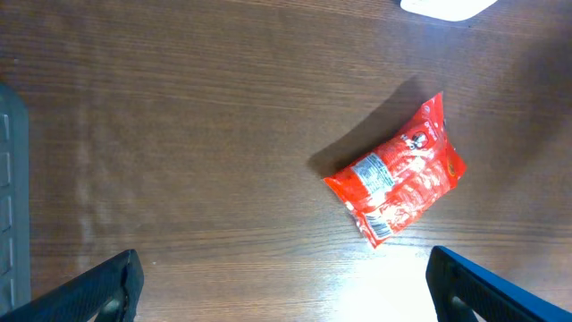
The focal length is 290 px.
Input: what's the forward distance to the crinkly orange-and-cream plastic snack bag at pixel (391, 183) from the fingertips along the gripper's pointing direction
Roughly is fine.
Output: 20 centimetres
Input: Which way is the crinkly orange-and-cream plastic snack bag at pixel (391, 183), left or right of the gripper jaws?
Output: right
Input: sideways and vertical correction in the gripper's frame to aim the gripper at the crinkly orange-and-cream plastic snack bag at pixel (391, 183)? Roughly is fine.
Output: right: 11 centimetres; down: 9 centimetres
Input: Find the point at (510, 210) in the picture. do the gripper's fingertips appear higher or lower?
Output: lower
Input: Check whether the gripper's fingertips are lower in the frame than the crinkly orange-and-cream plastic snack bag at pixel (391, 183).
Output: yes
